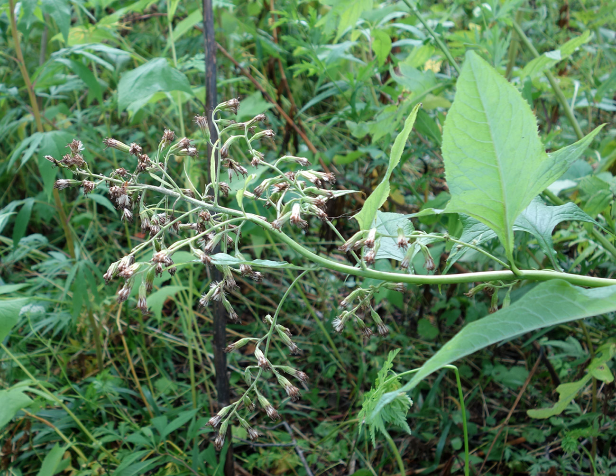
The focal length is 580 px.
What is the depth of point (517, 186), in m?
0.194
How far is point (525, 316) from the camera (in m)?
0.179
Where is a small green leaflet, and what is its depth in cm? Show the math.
Position in the image: (384, 184)
Edge pixels: (362, 228), (418, 103)
Size in the image = √((418 - 362)² + (228 - 103)²) = 137 px
Physical size ≈ 4.9 cm
Depth = focal length · physical size / size in the image = 580 · 4.9 / 137 = 20.7 cm
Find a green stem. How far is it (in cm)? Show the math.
Position in the image: (551, 82)
Edge pixels: (513, 21), (583, 135)
Size in the image = √((583 - 513)² + (135 - 21)²) = 134 px
Physical size ≈ 9.5 cm
Depth = focal length · physical size / size in the image = 580 · 9.5 / 134 = 41.1 cm
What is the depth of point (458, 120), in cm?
18.8
